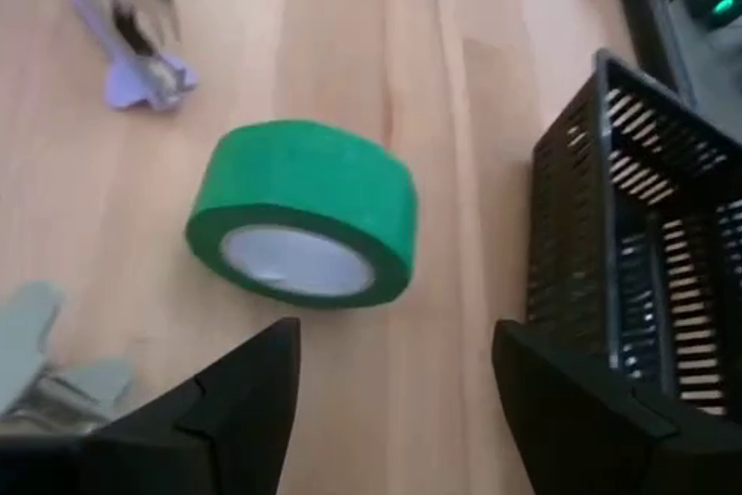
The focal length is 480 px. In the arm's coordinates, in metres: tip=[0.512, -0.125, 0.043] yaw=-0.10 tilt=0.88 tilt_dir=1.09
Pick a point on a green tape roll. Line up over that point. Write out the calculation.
Green tape roll: pixel (302, 224)
Going straight down, the gripper lands at: (321, 382)
Offset right in the image ≈ -0.024 m
Offset up in the image ≈ 0.027 m
Image right, in the arm's axes = (cos(yaw), sin(yaw)) = (cos(-0.10), sin(-0.10)) = (0.995, -0.100)
Image up, in the arm's axes = (-sin(yaw), cos(yaw)) = (0.100, 0.995)
Move = offset right * image right + offset up * image up = -0.024 * (0.995, -0.100) + 0.027 * (0.100, 0.995) = (-0.021, 0.029) m
Goal = tip + move = (0.512, -0.125) + (-0.021, 0.029) = (0.491, -0.096) m
Distance to move = sqrt((-0.021)^2 + 0.029^2) = 0.036 m
Lined up already (within 0.02 m)? 0.036 >= 0.02, so no
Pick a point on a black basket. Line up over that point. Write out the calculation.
Black basket: pixel (664, 285)
Going straight down, the gripper lands at: (321, 382)
Offset right in the image ≈ 0.178 m
Offset up in the image ≈ 0.060 m
Image right, in the arm's axes = (cos(yaw), sin(yaw)) = (cos(-0.10), sin(-0.10)) = (0.995, -0.100)
Image up, in the arm's axes = (-sin(yaw), cos(yaw)) = (0.100, 0.995)
Move = offset right * image right + offset up * image up = 0.178 * (0.995, -0.100) + 0.060 * (0.100, 0.995) = (0.183, 0.042) m
Goal = tip + move = (0.512, -0.125) + (0.183, 0.042) = (0.695, -0.083) m
Distance to move = sqrt(0.183^2 + 0.042^2) = 0.188 m
Lined up already (within 0.02 m)? 0.188 >= 0.02, so no
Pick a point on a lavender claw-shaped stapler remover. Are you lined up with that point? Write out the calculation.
Lavender claw-shaped stapler remover: pixel (150, 77)
Going straight down, the gripper lands at: (321, 382)
Offset right in the image ≈ -0.067 m
Offset up in the image ≈ 0.090 m
Image right, in the arm's axes = (cos(yaw), sin(yaw)) = (cos(-0.10), sin(-0.10)) = (0.995, -0.100)
Image up, in the arm's axes = (-sin(yaw), cos(yaw)) = (0.100, 0.995)
Move = offset right * image right + offset up * image up = -0.067 * (0.995, -0.100) + 0.090 * (0.100, 0.995) = (-0.058, 0.096) m
Goal = tip + move = (0.512, -0.125) + (-0.058, 0.096) = (0.454, -0.029) m
Distance to move = sqrt((-0.058)^2 + 0.096^2) = 0.112 m
Lined up (within 0.02 m)? 0.112 >= 0.02, so no
